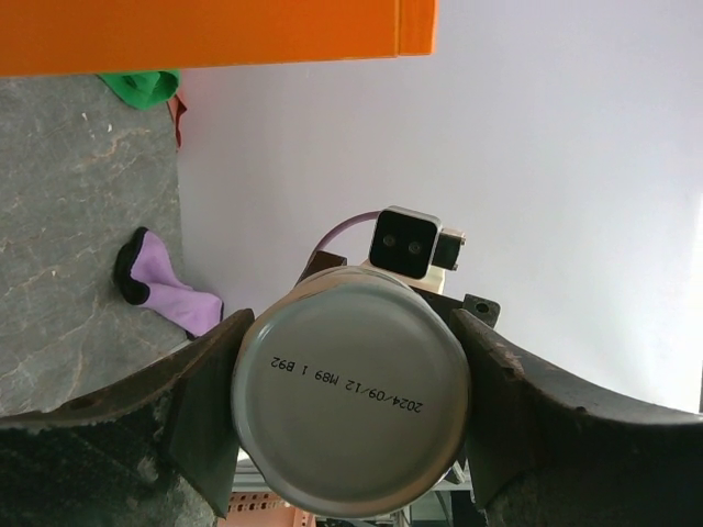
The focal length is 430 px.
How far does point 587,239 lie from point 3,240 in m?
0.81

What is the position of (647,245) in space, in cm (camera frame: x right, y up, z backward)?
(50.6, 3.1, -74.2)

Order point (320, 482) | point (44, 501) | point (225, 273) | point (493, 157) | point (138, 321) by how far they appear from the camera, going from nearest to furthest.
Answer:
1. point (44, 501)
2. point (320, 482)
3. point (138, 321)
4. point (493, 157)
5. point (225, 273)

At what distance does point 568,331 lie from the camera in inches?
30.36

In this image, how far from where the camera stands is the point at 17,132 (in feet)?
1.28

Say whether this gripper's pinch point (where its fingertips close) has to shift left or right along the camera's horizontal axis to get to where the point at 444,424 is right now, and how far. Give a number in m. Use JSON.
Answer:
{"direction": "right", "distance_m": 0.024}

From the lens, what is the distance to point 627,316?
29.96 inches

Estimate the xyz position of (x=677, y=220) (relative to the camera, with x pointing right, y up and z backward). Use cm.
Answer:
(55.3, 7.4, -73.4)

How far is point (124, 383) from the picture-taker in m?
0.09

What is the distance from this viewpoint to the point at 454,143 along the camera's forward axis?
0.74 meters

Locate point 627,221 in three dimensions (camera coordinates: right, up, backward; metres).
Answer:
(0.468, 0.072, -0.738)

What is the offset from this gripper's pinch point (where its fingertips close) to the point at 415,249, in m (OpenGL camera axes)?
(0.040, 0.028, -0.135)

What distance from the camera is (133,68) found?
147 mm

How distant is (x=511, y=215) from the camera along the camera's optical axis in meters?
0.75

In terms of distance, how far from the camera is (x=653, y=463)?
4.9 cm

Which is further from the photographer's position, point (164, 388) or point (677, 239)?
point (677, 239)

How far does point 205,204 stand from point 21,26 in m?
0.66

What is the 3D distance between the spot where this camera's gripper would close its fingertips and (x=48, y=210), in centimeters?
42.1

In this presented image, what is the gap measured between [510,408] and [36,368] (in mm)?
470

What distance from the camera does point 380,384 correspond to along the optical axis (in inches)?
4.21

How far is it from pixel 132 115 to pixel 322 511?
62.2 centimetres

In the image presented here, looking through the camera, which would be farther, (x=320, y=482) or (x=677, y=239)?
(x=677, y=239)

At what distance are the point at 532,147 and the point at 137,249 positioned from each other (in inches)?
25.15

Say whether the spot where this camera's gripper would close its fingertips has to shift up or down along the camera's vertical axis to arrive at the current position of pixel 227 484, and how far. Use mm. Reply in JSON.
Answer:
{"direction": "down", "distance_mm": 39}

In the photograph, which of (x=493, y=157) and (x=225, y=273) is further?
(x=225, y=273)

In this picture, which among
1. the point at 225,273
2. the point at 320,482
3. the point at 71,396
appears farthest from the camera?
the point at 225,273

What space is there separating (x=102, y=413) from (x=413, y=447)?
7.0 centimetres
